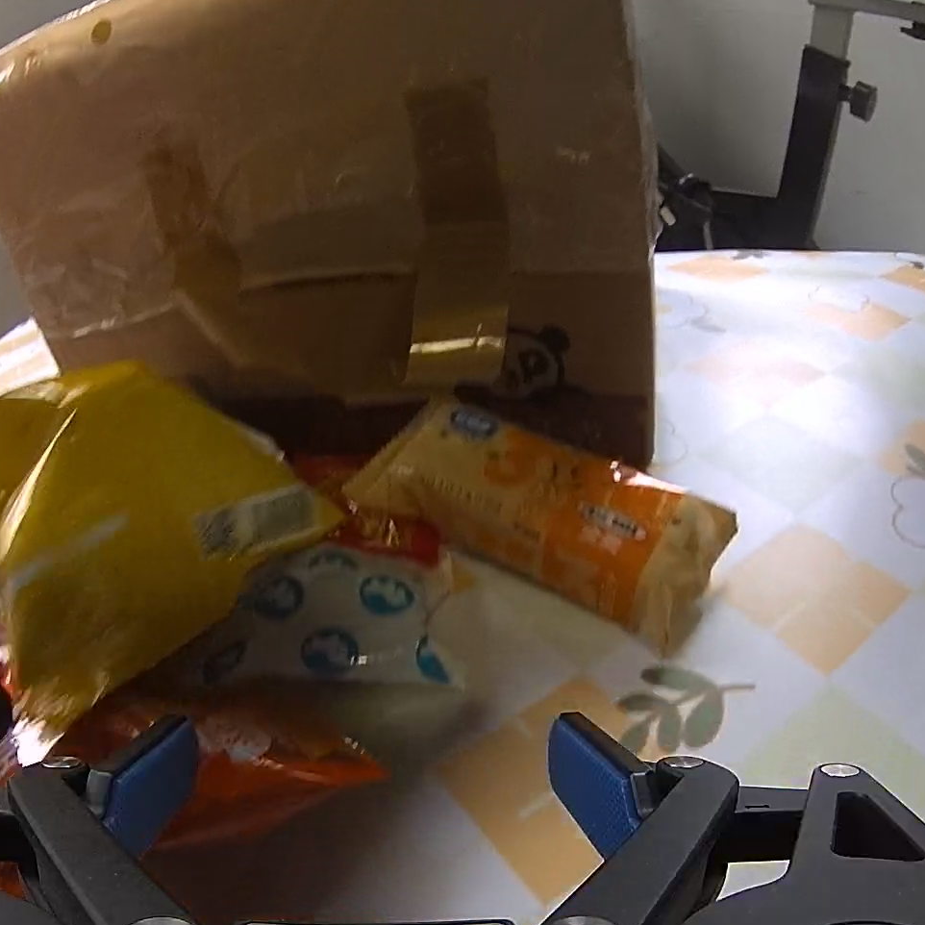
Query: Grasp planning: width of the yellow snack bag at (612, 537)? Report lengths in cm.
Result: Around 4.7 centimeters.
Query: How far from the camera would you say the yellow snack bag at (612, 537) is? Report lengths in cm.
Result: Around 22.1 centimeters.
Query: Estimate depth: the brown cardboard box. Report lengths in cm.
Result: Around 23.5 centimeters.
